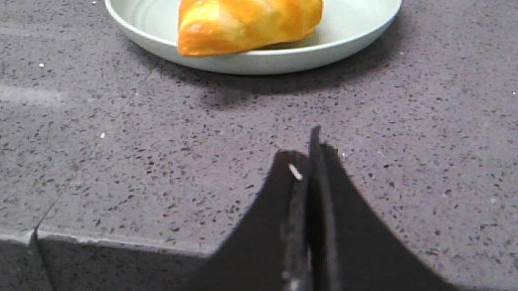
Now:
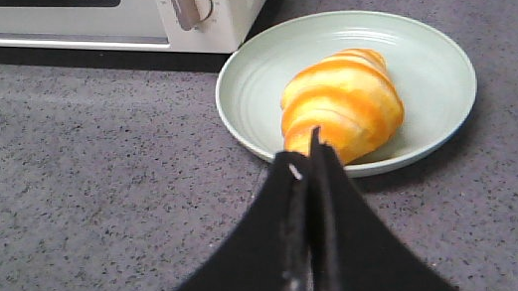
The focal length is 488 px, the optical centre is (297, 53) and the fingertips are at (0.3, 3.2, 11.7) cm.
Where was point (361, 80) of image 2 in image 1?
out of view
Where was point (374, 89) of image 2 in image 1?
out of view
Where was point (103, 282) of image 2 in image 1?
out of view
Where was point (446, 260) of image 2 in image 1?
[360, 151]
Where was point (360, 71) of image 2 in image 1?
out of view
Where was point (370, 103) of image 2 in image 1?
out of view
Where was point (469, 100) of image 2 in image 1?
[393, 11]
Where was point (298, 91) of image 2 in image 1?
out of view
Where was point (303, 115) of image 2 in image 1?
out of view
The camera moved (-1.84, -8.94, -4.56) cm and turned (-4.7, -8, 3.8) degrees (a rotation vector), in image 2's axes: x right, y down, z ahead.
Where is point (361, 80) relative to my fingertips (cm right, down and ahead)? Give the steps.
Match in image 1: out of view, so can't triangulate
Depth ~ 30.7 cm
Right of the camera = (x - centre x) * depth / focal length = (361 - 297) * 30.7 / 488 = 4.0 cm
Down from the camera = (y - centre y) * depth / focal length = (80 - 53) * 30.7 / 488 = 1.7 cm
Offset = (right, down, depth) - fingertips = (4.0, 1.7, 30.7) - (0.3, 3.2, 11.7) = (3.7, -1.5, 19.0) cm
Between the fingers? no
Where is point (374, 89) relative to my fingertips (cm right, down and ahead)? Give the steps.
Match in image 1: out of view, so can't triangulate
Depth ~ 30.5 cm
Right of the camera = (x - centre x) * depth / focal length = (374 - 297) * 30.5 / 488 = 4.8 cm
Down from the camera = (y - centre y) * depth / focal length = (89 - 53) * 30.5 / 488 = 2.2 cm
Offset = (right, down, depth) - fingertips = (4.8, 2.2, 30.5) - (0.3, 3.2, 11.7) = (4.5, -1.0, 18.8) cm
Between the fingers? no
